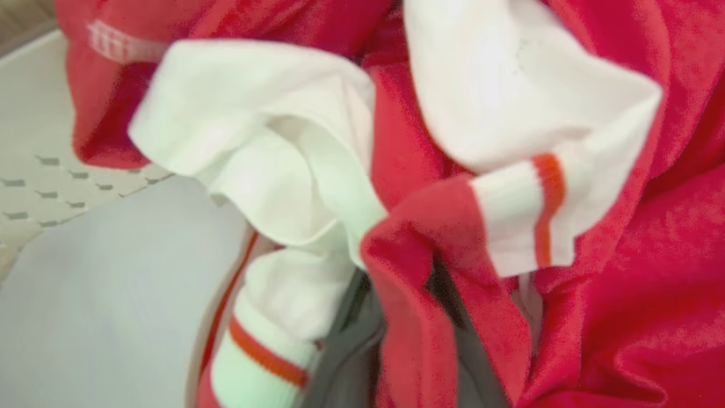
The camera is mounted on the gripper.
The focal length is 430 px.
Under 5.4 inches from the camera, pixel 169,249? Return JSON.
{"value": false}
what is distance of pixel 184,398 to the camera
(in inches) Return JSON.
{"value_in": 7.4}
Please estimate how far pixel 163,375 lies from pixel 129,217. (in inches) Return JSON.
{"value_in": 2.8}
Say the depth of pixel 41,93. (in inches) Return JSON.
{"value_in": 5.4}
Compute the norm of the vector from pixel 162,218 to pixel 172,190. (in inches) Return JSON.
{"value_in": 0.5}
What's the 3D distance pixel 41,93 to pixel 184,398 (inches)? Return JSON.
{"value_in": 5.1}
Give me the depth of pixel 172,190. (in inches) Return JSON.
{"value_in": 7.8}
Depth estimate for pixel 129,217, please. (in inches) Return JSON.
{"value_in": 7.6}
